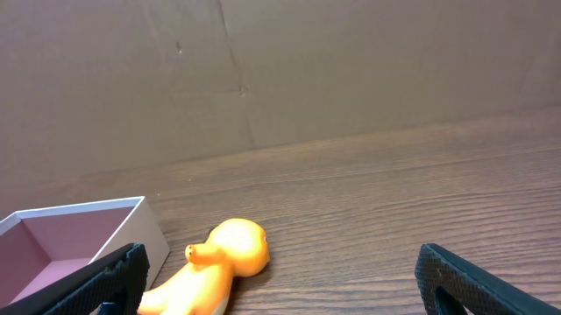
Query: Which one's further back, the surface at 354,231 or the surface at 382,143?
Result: The surface at 382,143
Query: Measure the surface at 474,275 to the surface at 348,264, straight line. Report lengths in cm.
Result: Around 26.3 cm
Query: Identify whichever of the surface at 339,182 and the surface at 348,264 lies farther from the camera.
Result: The surface at 339,182
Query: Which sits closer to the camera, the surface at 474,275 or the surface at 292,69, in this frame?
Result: The surface at 474,275
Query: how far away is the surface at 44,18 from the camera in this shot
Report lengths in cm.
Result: Around 53.7 cm
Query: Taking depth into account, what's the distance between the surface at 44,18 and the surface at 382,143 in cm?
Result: Around 69.4 cm
